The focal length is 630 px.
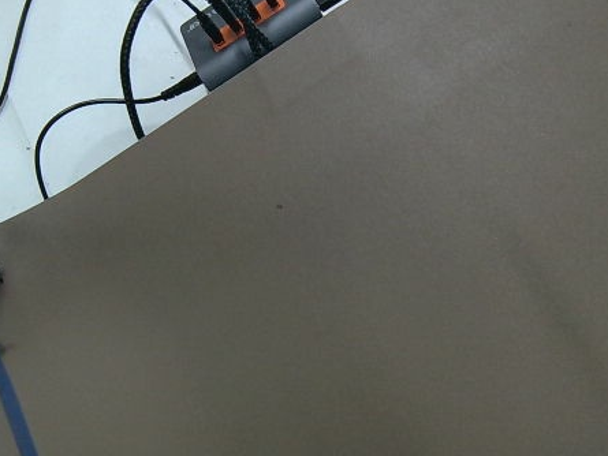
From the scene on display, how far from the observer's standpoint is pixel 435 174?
0.312 metres

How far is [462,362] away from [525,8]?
178mm

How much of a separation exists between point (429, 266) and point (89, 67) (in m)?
0.341

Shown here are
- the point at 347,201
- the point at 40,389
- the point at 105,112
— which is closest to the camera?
the point at 347,201

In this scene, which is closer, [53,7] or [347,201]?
[347,201]

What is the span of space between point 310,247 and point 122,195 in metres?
0.114

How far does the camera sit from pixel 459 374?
292mm

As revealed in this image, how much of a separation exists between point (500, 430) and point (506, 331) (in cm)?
4.5

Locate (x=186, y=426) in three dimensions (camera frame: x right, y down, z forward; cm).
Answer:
(-6.0, 10.2, 32.4)

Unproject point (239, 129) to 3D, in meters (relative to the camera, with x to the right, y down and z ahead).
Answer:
(-0.035, -0.054, 0.345)

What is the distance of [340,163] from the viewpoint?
32.7 cm

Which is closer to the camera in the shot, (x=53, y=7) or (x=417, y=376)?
(x=417, y=376)

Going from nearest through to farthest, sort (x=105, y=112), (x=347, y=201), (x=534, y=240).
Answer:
1. (x=534, y=240)
2. (x=347, y=201)
3. (x=105, y=112)

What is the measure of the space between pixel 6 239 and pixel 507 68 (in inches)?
11.38

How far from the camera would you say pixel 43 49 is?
526 millimetres

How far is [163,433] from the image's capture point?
0.327 metres

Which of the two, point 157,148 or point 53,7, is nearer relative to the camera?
point 157,148

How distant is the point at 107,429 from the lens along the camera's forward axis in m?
0.335

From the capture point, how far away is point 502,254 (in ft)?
0.971

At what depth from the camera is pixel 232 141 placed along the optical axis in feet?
1.134

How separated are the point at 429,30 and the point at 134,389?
0.797ft

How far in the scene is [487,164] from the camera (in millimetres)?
306

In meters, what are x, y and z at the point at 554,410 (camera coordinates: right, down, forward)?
(0.112, 0.082, 0.278)
